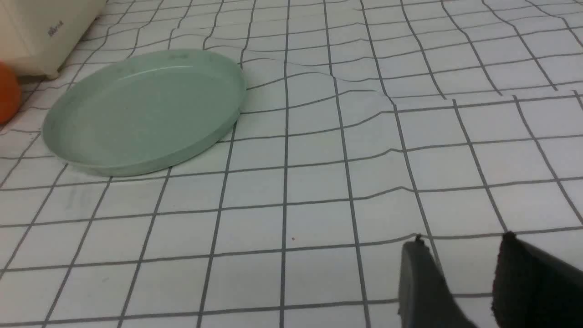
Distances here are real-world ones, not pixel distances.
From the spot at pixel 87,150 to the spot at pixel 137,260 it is 0.143 metres.
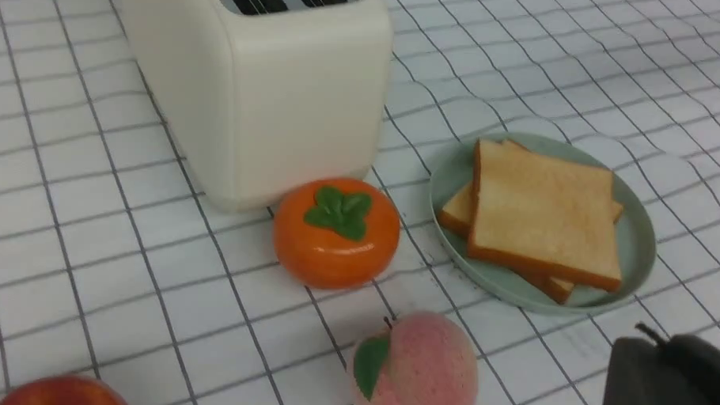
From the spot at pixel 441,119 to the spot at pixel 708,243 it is 0.256 metres.
